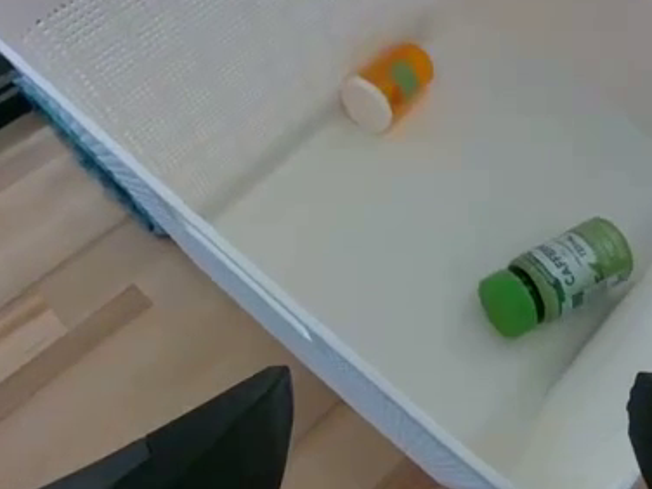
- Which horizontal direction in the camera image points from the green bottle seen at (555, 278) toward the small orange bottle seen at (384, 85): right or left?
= left
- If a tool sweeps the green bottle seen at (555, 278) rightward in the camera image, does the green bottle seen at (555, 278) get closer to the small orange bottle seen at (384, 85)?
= no
